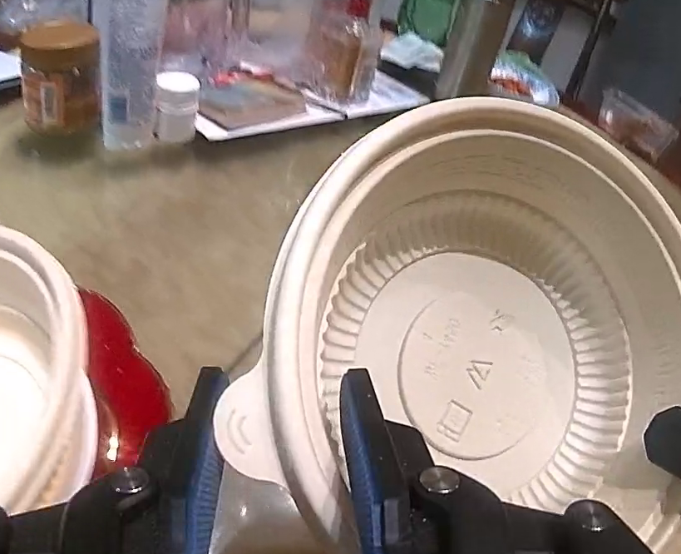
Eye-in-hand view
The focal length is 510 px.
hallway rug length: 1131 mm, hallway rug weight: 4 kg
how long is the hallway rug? 1131 mm
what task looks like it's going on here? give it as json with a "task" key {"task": "gripping a bowl by its rim"}
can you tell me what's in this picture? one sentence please a gripper with blue-lined fingers is at the rim of an empty cream bowl on a cluttered table, with another pale bowl, a red object and some jars and bottles around it.
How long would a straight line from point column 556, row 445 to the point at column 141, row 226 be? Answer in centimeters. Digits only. 30.7
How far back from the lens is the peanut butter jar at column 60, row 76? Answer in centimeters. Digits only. 32.7
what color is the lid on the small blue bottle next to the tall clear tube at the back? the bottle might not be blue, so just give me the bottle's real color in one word white
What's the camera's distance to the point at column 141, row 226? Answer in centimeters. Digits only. 35.1
